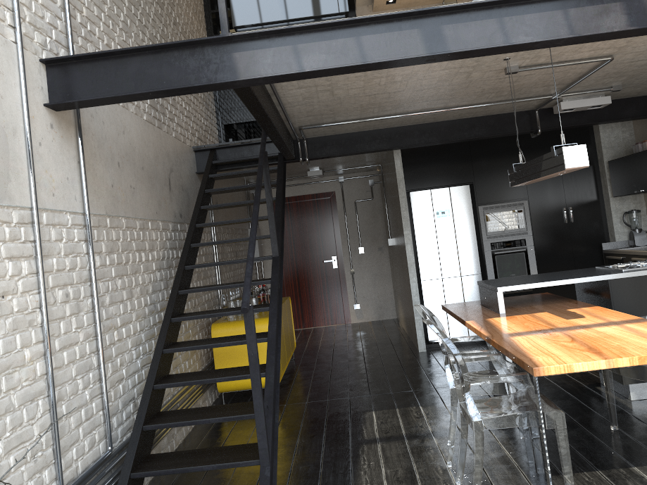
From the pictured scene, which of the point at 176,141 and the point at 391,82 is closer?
the point at 391,82

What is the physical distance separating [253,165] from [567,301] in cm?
322

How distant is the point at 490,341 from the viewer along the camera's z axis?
3679mm

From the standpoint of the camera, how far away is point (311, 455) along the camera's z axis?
4.27m

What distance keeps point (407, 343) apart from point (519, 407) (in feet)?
15.8

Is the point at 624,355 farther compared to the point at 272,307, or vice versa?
the point at 272,307

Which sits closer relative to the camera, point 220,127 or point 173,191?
point 173,191

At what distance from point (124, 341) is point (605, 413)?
3.27m

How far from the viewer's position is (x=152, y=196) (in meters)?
4.77

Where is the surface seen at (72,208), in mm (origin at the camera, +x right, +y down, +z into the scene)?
(-1346, -182, 3321)

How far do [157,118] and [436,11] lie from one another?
2870 millimetres

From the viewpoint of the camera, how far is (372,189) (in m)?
10.4

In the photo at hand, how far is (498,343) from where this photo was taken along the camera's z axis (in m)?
3.49

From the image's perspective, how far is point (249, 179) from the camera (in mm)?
9525

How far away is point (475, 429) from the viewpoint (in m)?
3.07

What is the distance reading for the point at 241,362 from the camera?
5.75 meters

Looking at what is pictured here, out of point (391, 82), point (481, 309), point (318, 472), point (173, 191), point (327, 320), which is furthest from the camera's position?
point (327, 320)

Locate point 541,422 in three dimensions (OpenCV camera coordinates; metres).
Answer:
(1.00, 0.82, 2.91)

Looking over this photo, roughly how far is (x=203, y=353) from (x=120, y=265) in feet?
6.83

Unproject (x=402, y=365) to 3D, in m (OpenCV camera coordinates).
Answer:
(0.84, 1.30, 6.71)

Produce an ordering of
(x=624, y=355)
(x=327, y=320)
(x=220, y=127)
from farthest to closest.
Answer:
(x=327, y=320) > (x=220, y=127) > (x=624, y=355)

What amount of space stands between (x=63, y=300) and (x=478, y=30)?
2.48 m

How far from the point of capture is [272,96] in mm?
4399
